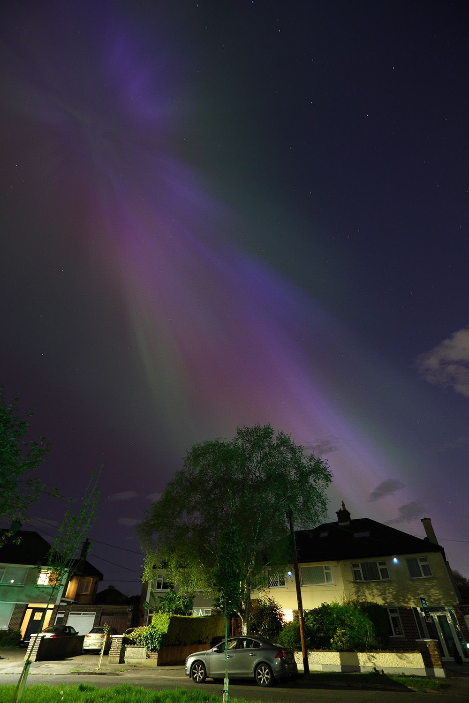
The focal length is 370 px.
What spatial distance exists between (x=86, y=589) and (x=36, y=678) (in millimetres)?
34788

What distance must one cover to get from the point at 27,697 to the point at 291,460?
20095 millimetres

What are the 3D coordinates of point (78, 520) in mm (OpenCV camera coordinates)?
(-4877, 5288, 11680)

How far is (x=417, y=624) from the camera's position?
26.6m

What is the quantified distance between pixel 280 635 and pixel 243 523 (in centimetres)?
658

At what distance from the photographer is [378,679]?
51.5ft

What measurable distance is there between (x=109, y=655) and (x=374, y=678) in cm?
1492

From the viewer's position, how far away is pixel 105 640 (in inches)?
945

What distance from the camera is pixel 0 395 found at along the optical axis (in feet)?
59.2

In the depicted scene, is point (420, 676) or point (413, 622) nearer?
point (420, 676)

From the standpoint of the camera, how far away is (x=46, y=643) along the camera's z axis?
75.6 feet

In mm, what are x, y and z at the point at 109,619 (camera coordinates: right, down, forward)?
(-13522, 28890, 40250)

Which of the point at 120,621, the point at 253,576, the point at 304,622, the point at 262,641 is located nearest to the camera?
the point at 262,641

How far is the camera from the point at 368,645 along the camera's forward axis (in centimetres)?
1945

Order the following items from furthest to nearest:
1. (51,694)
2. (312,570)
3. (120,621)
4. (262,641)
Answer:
(120,621) > (312,570) > (262,641) > (51,694)

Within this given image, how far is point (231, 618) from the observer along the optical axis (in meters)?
26.5

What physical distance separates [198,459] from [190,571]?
748 cm

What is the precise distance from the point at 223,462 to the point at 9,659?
1748 centimetres

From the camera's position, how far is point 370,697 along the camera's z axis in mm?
12492

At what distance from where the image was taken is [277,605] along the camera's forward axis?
29.1 meters

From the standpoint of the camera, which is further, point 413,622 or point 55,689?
point 413,622

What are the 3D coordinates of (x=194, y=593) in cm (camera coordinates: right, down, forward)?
(-305, 1864, 2873)

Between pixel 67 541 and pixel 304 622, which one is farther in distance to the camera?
pixel 304 622
